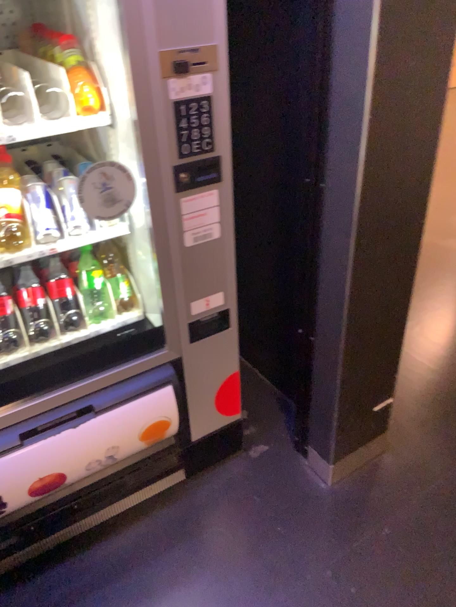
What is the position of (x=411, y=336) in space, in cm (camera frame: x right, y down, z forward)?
(80, 17, 221)

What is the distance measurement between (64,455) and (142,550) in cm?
44

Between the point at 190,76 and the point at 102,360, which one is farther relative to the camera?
the point at 102,360

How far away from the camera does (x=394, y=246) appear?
123 cm

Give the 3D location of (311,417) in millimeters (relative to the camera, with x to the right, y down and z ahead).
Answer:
(266, 380, 1605)

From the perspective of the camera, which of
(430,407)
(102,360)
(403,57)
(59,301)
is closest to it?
(403,57)

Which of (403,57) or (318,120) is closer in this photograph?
(403,57)

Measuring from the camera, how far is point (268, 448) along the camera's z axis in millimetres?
1724

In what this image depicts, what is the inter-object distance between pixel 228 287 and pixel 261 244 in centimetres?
45

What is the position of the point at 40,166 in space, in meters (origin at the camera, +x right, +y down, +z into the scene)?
(-0.57, -0.40, 1.56)

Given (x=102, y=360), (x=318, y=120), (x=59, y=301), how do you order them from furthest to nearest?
(x=59, y=301) → (x=102, y=360) → (x=318, y=120)

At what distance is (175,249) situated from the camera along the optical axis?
121cm

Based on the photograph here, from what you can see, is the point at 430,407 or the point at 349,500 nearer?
the point at 349,500

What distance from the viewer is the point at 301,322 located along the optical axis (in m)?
1.68

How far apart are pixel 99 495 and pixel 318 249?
3.05ft

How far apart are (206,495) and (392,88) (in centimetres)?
124

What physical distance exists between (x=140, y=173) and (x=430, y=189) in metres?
1.26

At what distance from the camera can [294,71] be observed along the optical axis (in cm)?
131

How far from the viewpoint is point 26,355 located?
4.39 ft

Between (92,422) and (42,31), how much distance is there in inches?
42.5

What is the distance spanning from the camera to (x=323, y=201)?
46.2 inches

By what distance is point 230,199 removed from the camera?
1.26 meters

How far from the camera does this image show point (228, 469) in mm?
1651
